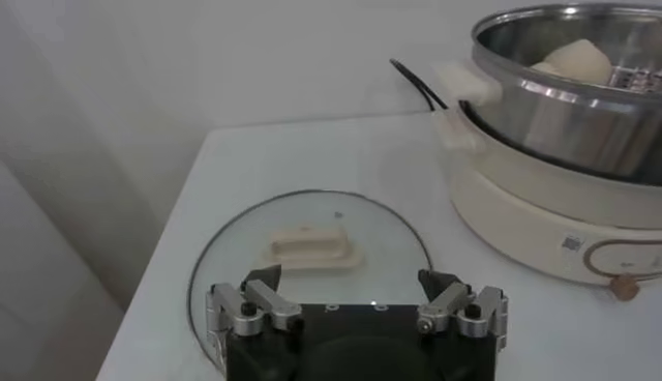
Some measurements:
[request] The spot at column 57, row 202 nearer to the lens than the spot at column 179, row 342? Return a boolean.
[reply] False
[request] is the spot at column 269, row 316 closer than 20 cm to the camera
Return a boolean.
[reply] True
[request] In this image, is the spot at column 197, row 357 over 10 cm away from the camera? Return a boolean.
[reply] True
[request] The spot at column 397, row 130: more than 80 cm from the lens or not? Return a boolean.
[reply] False
